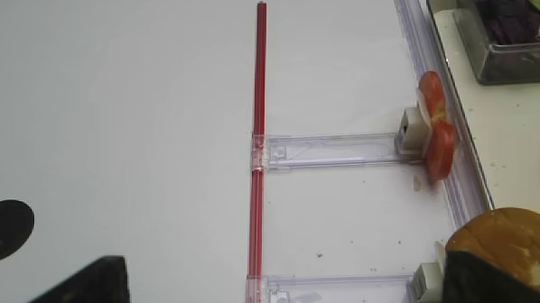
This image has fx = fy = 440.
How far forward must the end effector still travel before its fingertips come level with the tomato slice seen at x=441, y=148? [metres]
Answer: 0.220 m
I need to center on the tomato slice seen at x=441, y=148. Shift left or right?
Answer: right
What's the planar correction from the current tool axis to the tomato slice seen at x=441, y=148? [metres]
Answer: right: 0.122 m; down: 0.029 m
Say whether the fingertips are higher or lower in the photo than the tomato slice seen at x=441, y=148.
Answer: lower
